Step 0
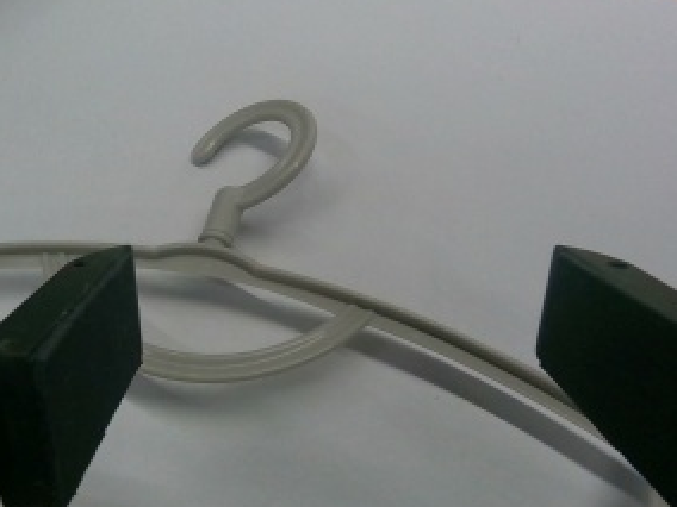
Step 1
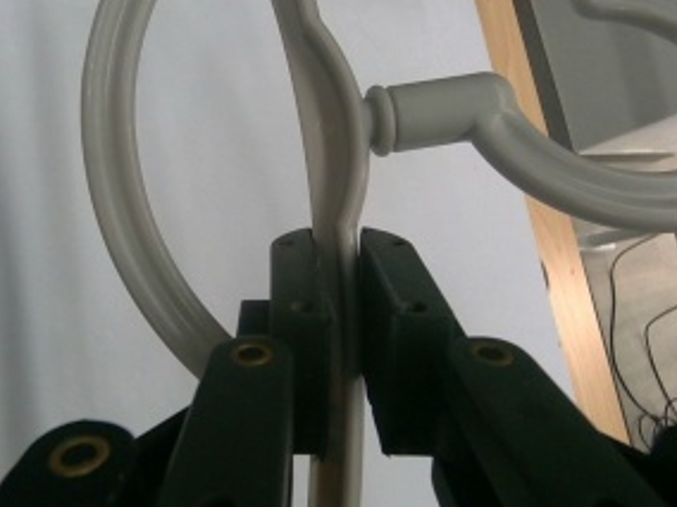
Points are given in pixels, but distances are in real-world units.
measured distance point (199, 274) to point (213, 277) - 7 millimeters.
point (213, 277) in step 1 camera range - 238 millimeters.
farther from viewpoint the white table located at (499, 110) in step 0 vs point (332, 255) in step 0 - The white table located at (499, 110) in step 0.
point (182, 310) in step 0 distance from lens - 193 millimeters.
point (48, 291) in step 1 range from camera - 193 millimeters.
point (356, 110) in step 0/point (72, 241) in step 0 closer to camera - Point (72, 241) in step 0.
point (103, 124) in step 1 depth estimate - 107 millimeters.
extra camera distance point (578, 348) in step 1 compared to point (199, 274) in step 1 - 219 millimeters.
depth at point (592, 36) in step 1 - 1645 millimeters.
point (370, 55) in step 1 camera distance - 339 millimeters.
